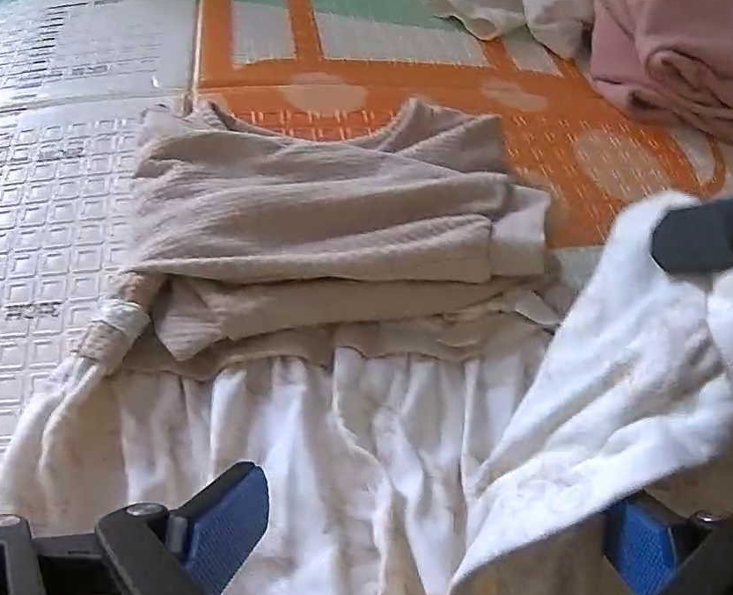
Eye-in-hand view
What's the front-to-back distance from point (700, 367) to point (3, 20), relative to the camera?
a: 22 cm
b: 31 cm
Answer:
b
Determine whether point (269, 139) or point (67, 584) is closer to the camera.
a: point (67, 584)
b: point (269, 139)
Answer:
a
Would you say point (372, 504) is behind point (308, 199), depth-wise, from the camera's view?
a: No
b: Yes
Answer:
a
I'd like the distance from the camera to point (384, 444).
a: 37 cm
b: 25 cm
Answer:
b
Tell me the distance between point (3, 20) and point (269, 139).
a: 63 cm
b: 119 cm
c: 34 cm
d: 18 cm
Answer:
c
